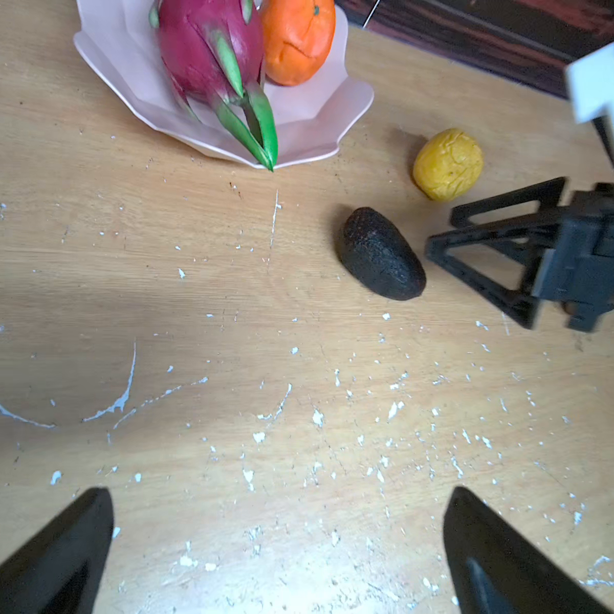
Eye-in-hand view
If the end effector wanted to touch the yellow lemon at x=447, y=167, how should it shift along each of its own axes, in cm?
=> 18.9 cm right, 4.9 cm up, 31.9 cm forward
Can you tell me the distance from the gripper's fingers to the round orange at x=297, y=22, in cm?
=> 31.4 cm
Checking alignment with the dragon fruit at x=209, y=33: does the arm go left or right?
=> left
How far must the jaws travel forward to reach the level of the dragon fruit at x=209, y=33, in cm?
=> 22.9 cm
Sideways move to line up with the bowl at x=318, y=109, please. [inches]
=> 1.9 in right
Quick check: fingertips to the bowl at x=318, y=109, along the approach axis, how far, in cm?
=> 30.8 cm
